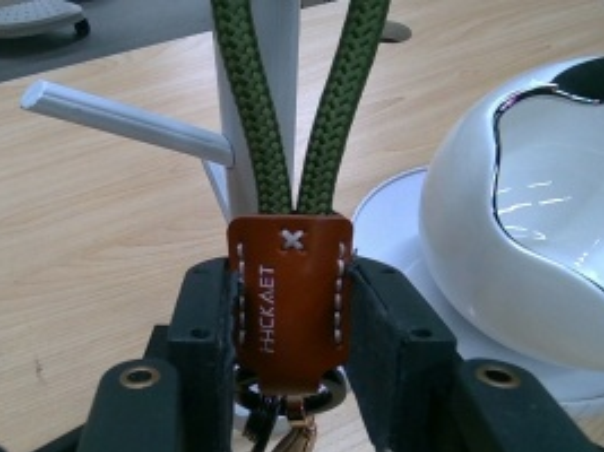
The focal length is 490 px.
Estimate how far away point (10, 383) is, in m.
0.23
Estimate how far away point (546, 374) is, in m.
0.22
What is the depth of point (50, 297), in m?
0.27
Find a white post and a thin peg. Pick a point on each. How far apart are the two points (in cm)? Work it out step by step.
White post: pixel (277, 57), depth ~ 10.2 cm
Thin peg: pixel (123, 116), depth ~ 11.0 cm
Offset across the image ~ 3.5 cm
Depth offset = 11.0 - 10.2 = 0.8 cm
Straight-line distance = sqrt(offset across the image**2 + depth offset**2) = sqrt(3.5**2 + 0.8**2) = 3.6 cm
